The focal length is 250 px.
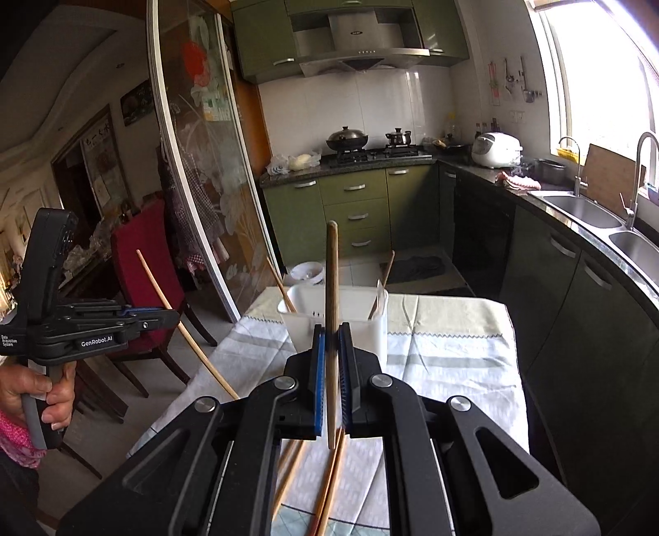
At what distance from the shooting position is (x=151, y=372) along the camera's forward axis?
4.375ft

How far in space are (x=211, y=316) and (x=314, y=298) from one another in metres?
1.646

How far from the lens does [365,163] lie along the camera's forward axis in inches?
62.47

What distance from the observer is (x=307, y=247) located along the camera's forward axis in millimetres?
1931

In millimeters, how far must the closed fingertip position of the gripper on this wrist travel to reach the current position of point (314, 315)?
182

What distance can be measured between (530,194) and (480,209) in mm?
360

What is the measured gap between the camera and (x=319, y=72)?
155.7cm

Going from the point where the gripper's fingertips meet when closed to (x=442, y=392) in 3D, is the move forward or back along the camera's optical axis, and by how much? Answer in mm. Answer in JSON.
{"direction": "forward", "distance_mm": 202}

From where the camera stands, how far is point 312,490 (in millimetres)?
241

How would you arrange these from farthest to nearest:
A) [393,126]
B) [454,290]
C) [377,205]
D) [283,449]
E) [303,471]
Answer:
1. [393,126]
2. [377,205]
3. [454,290]
4. [283,449]
5. [303,471]

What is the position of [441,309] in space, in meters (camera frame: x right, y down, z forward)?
(0.235, 0.077, 0.483)

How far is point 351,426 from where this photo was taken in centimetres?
6.5

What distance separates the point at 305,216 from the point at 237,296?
2.752ft

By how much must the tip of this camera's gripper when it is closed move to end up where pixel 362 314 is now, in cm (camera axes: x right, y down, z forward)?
(4.8, 2.2, 22.0)

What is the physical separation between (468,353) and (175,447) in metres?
0.448

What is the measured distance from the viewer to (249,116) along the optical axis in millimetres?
1600

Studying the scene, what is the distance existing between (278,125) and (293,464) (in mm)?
2236

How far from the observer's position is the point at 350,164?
161.6 centimetres

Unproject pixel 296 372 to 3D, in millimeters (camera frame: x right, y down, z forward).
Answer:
(-11, 37, 87)

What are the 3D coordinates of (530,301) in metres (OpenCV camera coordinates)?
(0.833, 0.121, 0.788)

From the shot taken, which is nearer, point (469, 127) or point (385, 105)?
point (469, 127)

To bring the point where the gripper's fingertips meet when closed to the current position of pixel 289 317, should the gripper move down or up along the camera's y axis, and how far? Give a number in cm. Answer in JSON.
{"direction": "down", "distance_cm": 2.3}

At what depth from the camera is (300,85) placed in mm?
1690

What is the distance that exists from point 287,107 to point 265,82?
1.035 feet

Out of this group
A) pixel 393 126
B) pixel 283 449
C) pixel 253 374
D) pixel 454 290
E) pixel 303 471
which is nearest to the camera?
pixel 303 471

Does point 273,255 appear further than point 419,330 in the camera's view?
Yes

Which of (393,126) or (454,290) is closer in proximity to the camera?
(454,290)
